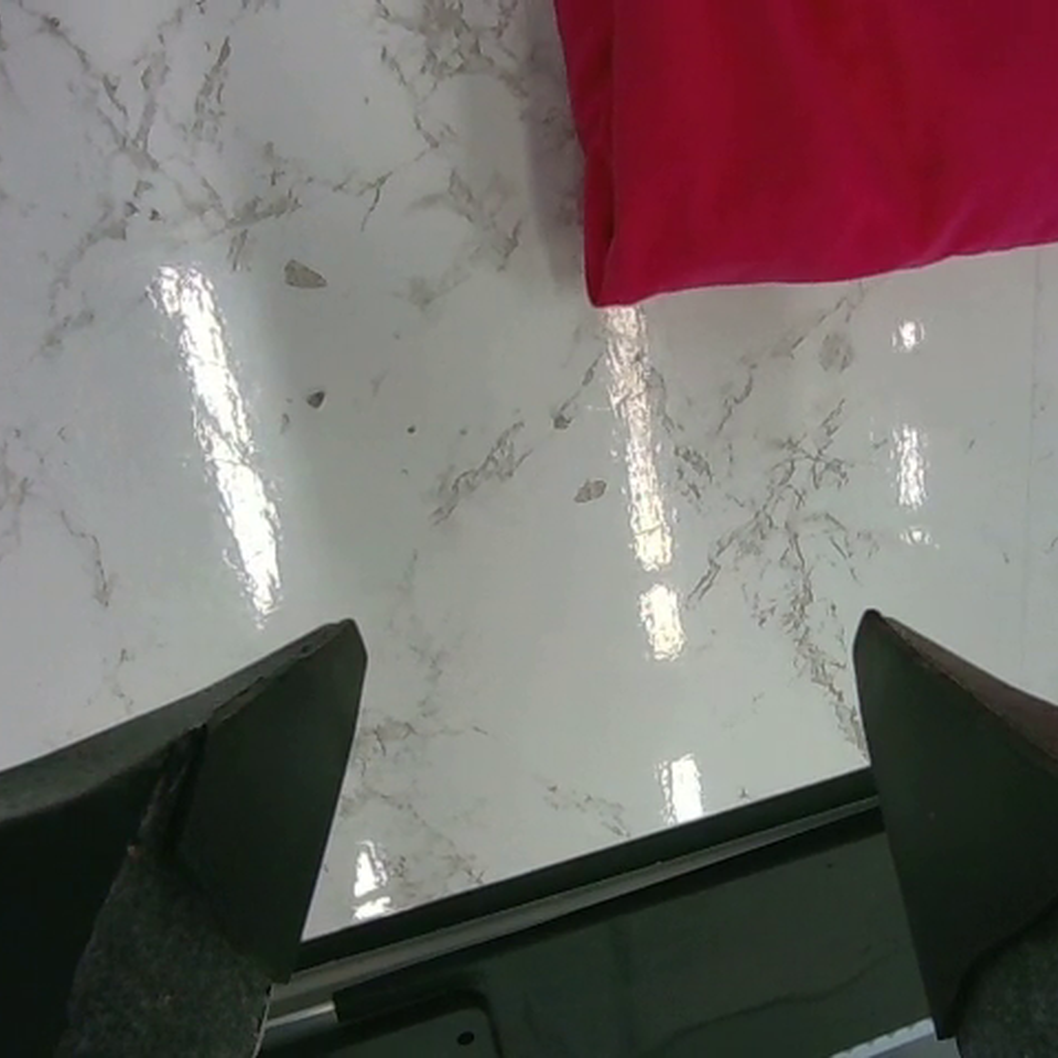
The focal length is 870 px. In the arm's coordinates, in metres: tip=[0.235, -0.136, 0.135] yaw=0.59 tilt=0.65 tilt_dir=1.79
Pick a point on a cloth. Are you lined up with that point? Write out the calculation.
Cloth: at (774, 142)
Where the gripper would land, going straight down: (497, 484)
Gap right in the image ≈ 0.063 m
Gap up in the image ≈ 0.093 m
Image right, in the arm's axes = (cos(yaw), sin(yaw)) = (cos(0.59), sin(0.59)) = (0.831, 0.556)
Image up, in the arm's axes = (-sin(yaw), cos(yaw)) = (-0.556, 0.831)
Move = gap right × image right + gap up × image up = 0.063 × (0.831, 0.556) + 0.093 × (-0.556, 0.831) = (0.001, 0.112) m
Goal = tip + move = (0.235, -0.136) + (0.001, 0.112) = (0.236, -0.024) m
Distance to move = √(0.001² + 0.112²) = 0.112 m
Lined up (within 0.02 m)? 0.112 ≥ 0.02, so no
